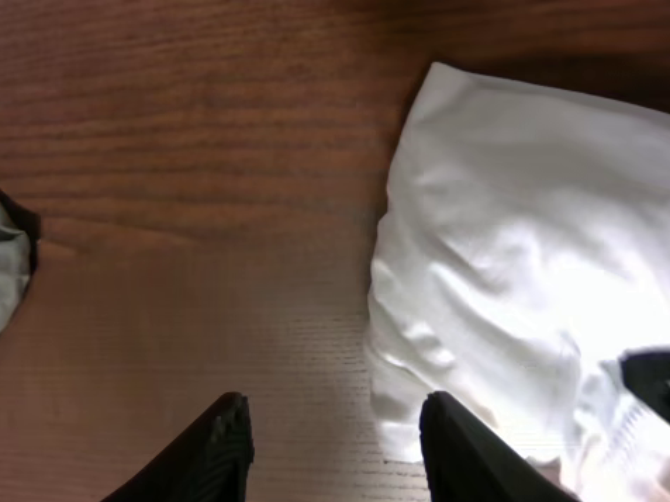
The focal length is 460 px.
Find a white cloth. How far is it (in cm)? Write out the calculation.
Position in the image: (582, 238)
Opposite edges: (539, 460), (616, 103)
Apparent size = √((616 − 539)² + (460 − 103)²) = 365 px
Actual size ≈ 13.9 cm
Distance = focal length × actual size ÷ apparent size = 460 × 13.9 ÷ 365 = 17.5 cm
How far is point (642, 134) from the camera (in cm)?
16.1
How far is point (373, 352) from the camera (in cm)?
19.4
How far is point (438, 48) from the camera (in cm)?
20.8
